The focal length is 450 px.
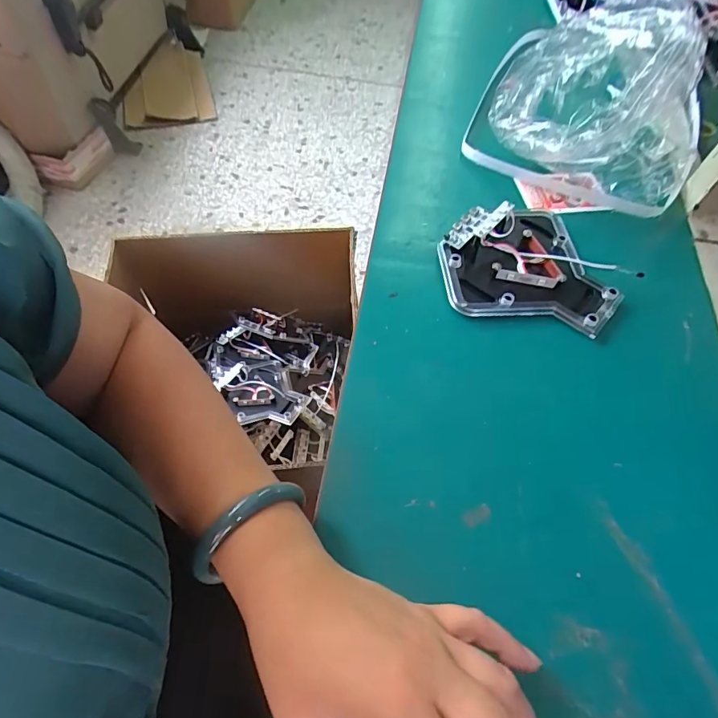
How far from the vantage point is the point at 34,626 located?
0.138 meters

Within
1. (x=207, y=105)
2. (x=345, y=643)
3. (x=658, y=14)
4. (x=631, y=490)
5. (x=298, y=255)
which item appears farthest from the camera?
(x=207, y=105)

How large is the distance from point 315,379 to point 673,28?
1.907 feet

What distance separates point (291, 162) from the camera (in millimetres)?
1752

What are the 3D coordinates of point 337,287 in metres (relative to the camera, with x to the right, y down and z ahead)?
(-0.042, -0.131, 0.841)

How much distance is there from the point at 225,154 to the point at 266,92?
45.0 cm

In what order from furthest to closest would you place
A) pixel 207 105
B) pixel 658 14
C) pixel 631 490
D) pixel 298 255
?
pixel 207 105 → pixel 298 255 → pixel 658 14 → pixel 631 490

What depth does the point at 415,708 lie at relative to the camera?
17.2 cm

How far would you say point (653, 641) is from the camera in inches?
10.10

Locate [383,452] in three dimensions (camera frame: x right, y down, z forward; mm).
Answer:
(17, 66, 310)

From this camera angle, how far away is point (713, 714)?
0.783 feet

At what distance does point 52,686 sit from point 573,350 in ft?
1.215

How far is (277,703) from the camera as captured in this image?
0.187 metres

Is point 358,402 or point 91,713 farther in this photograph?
point 358,402

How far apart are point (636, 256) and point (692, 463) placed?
0.207m

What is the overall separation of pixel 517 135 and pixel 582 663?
0.448 m

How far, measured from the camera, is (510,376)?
347 millimetres

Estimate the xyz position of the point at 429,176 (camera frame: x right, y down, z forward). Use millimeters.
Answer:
(72, -186, 472)

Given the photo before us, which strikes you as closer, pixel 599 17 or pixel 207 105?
pixel 599 17

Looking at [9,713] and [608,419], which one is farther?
[608,419]

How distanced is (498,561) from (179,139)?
188.8 cm

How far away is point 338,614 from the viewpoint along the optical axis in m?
0.197

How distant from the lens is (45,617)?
0.461 ft
